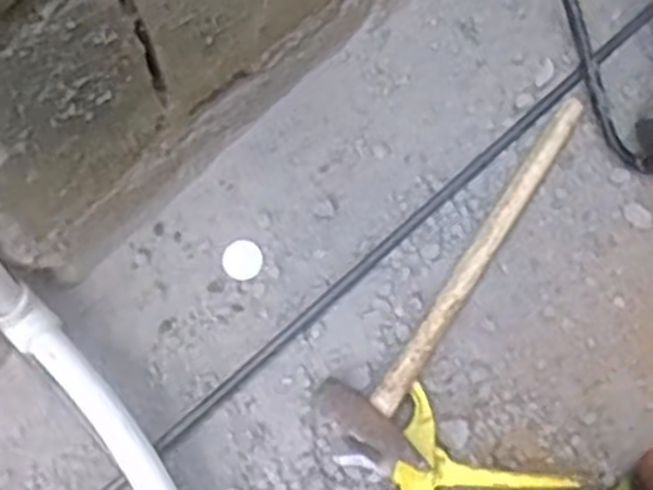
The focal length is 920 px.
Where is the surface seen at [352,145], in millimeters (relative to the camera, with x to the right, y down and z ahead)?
(22, -82, 752)

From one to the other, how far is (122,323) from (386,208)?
0.225 metres

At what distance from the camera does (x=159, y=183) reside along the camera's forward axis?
0.704 m

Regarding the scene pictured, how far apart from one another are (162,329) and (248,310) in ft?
0.224

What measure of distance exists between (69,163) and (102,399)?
175 mm

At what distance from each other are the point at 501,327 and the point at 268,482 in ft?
0.696

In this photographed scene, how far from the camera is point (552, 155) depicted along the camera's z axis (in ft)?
2.367

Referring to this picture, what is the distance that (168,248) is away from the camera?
742 millimetres

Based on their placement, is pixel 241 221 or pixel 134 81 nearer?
pixel 134 81

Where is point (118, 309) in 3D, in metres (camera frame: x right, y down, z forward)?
(-0.162, 0.050, 0.733)

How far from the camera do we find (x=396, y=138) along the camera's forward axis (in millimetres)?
753

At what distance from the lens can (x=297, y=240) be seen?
29.01 inches

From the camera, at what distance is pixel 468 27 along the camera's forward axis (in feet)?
2.558

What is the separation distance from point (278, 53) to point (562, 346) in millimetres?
314

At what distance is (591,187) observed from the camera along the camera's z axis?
29.61 inches

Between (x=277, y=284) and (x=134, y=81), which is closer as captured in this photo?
(x=134, y=81)

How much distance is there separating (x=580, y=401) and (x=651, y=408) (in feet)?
0.182

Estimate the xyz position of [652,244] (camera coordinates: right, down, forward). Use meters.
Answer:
(0.265, 0.000, 0.737)

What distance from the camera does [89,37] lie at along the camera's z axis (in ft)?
1.637

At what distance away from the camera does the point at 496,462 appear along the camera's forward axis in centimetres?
71.1
